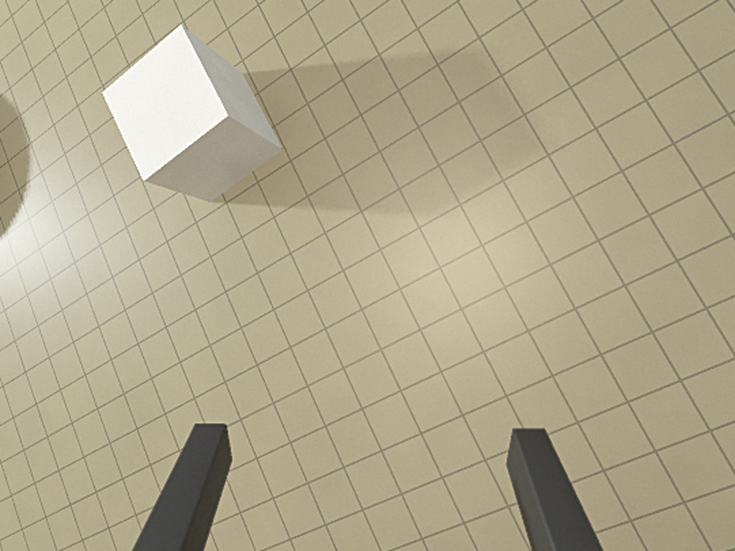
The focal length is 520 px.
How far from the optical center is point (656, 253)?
0.721 ft

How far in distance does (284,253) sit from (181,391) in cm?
10.0

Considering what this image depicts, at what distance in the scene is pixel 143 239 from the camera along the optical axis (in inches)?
11.94

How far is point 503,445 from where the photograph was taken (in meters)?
0.234

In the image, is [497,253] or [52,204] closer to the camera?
[497,253]

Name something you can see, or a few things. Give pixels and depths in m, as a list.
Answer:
- cube (190, 118): 0.234 m

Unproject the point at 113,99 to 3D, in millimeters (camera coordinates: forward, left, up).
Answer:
(249, 123, 85)

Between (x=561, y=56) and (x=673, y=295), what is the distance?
0.381 ft

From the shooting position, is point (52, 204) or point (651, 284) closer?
point (651, 284)

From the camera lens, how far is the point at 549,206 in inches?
9.21

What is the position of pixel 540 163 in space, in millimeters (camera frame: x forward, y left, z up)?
(236, -78, 51)

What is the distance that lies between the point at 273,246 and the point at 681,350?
0.644 feet

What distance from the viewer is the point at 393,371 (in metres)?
0.252

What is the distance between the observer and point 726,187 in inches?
8.40

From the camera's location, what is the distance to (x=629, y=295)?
0.728 ft

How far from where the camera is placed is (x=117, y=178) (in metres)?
0.312

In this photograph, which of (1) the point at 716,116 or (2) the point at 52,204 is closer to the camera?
(1) the point at 716,116

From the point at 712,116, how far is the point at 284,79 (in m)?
0.202
